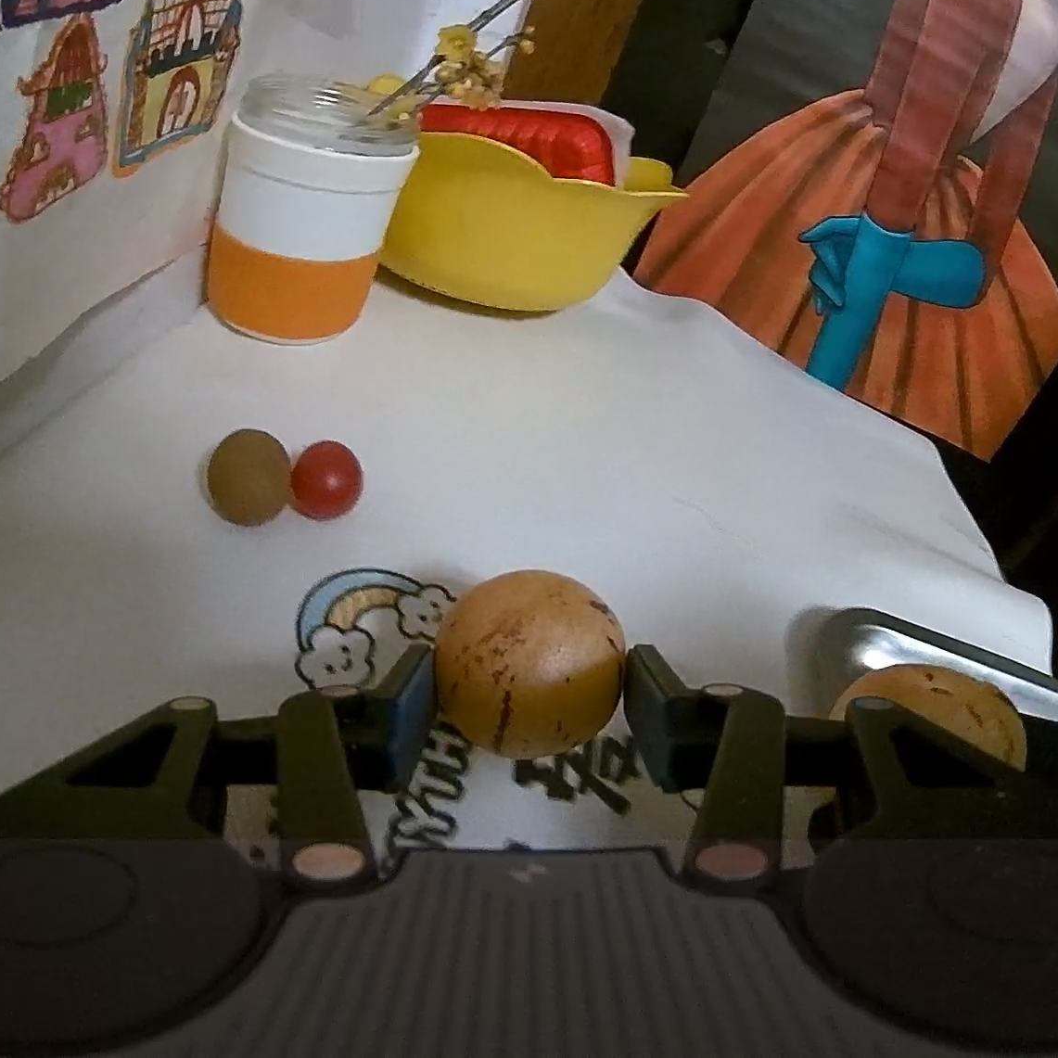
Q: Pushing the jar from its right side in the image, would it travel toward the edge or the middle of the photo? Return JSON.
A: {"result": "the edge"}
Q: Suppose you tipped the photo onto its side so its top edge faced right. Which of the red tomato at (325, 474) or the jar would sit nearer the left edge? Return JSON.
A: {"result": "the red tomato"}
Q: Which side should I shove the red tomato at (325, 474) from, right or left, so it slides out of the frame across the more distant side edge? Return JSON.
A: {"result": "left"}
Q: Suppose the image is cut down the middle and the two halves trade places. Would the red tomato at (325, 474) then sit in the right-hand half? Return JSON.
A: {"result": "yes"}
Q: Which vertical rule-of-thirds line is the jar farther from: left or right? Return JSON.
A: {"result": "right"}
